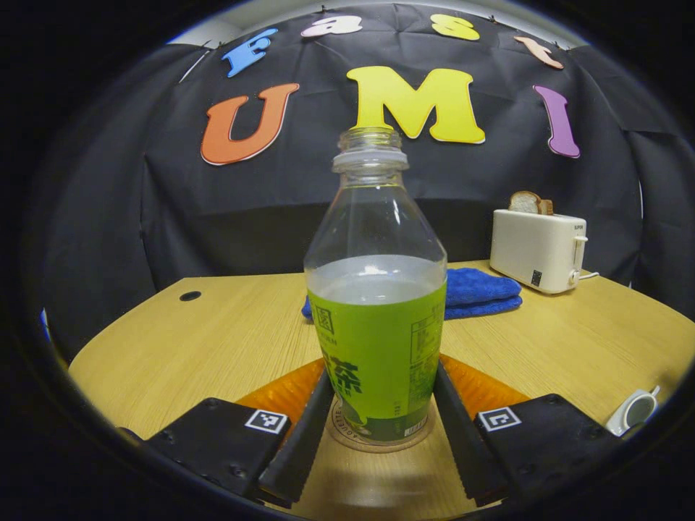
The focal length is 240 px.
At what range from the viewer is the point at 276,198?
46.9 centimetres

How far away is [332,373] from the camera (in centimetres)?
9.7

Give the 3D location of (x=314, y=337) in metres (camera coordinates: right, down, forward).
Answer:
(-0.042, 0.105, 0.266)

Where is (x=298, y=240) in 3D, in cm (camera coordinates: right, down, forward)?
(-10.7, -4.9, 49.5)

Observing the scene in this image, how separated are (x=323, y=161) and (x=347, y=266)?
436mm

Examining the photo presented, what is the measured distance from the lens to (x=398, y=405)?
89mm

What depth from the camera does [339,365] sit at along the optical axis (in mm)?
90

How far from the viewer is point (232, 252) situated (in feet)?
1.704

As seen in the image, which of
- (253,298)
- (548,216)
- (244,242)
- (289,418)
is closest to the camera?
(289,418)

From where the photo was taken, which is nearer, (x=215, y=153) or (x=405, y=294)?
(x=405, y=294)

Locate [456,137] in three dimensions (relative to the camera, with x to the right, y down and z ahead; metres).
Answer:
(0.232, -0.321, 0.409)

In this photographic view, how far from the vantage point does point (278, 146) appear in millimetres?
442

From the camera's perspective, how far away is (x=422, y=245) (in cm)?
8.1

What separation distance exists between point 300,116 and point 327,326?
1.741 ft

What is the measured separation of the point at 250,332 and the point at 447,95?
67.0 centimetres

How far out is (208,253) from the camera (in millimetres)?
528

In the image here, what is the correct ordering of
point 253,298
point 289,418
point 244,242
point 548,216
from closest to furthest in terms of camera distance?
point 289,418 → point 548,216 → point 253,298 → point 244,242

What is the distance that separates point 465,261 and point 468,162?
0.882 feet

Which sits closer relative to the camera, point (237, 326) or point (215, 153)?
point (237, 326)

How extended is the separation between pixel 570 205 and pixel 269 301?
2.586 ft

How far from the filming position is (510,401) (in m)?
0.062

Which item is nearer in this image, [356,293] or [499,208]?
[356,293]

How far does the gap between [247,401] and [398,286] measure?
9.2 centimetres
